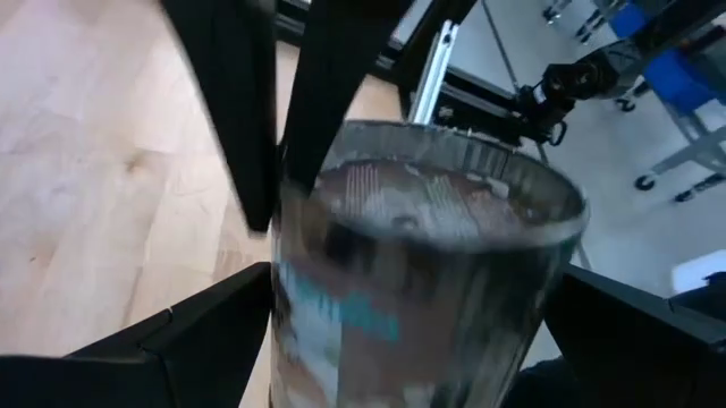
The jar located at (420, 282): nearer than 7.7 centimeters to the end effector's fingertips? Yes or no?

Yes.

